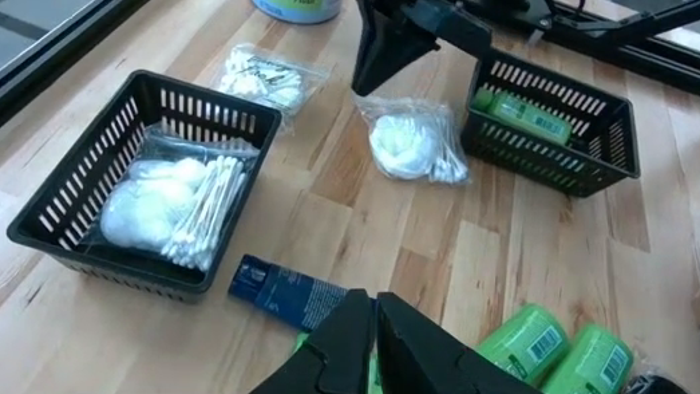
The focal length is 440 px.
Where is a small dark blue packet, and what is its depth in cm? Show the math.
Location: (289, 294)
Endpoints: (278, 317), (294, 271)
Apparent size = √((294 − 278)² + (317 − 271)²) = 49 px
Real size ≈ 3.2 cm
Depth = focal length × real size ÷ apparent size = 440 × 3.2 ÷ 49 = 28.7 cm
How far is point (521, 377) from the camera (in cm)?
27.6
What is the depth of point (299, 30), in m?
0.47
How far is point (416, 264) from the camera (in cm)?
33.6
